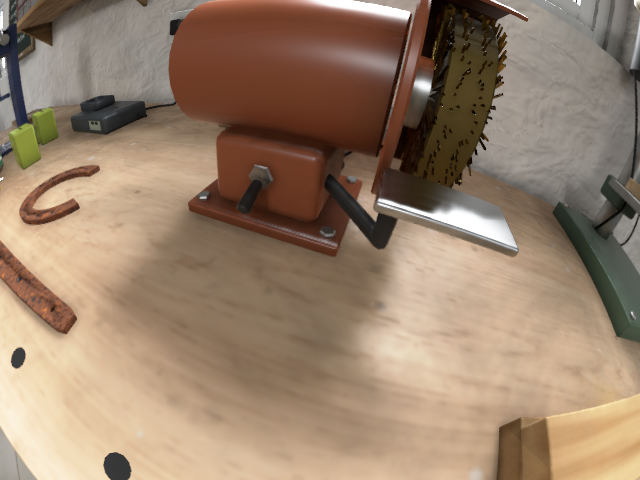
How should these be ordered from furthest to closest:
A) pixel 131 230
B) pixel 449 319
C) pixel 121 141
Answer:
pixel 121 141 → pixel 131 230 → pixel 449 319

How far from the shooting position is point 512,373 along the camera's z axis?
0.152 metres

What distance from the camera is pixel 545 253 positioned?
28.3cm

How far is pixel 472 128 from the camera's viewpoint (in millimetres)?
124

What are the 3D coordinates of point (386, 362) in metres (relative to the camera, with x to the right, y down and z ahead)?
(0.043, 0.079, 0.157)

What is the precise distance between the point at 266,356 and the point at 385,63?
7.31 inches

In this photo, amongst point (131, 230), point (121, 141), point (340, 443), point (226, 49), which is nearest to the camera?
point (340, 443)

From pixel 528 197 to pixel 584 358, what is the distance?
14.50 inches

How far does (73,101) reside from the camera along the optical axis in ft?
2.135

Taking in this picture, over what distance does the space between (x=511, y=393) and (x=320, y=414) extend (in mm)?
141

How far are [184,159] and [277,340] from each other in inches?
11.25

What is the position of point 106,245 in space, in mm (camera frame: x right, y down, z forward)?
(-194, 5, 192)

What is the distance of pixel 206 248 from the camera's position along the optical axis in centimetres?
21.0

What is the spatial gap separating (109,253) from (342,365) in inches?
8.31

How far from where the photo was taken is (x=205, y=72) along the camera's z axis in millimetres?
154

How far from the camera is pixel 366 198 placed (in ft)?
0.997

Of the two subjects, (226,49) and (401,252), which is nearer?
(226,49)

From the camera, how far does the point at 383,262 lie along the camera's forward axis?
0.228m

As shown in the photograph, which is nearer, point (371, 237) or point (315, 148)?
point (371, 237)

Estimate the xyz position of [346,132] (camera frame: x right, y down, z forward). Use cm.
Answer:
(1.8, -7.1, 16.9)

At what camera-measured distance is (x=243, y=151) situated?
7.92 inches

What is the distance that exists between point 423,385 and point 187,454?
0.145m

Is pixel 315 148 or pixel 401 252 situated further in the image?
pixel 401 252
